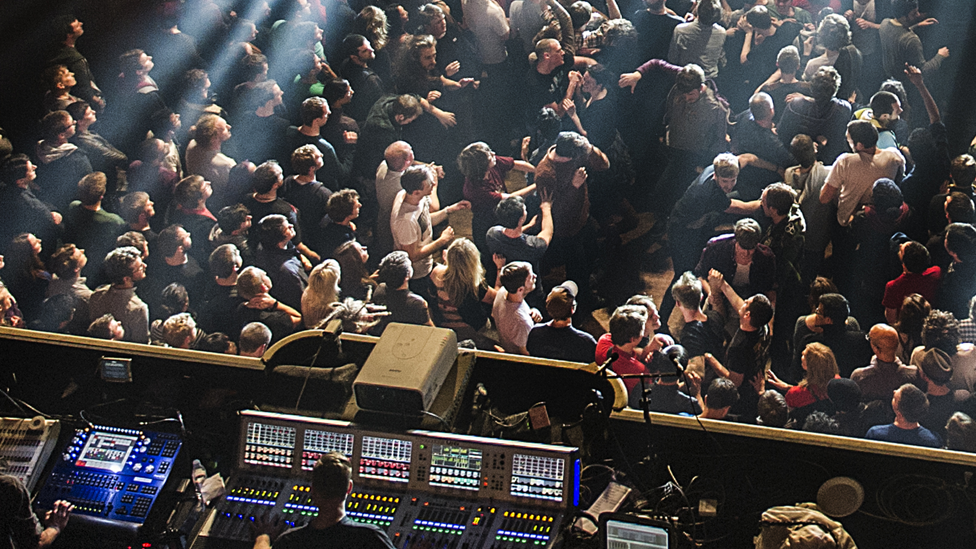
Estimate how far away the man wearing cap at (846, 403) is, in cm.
546.5
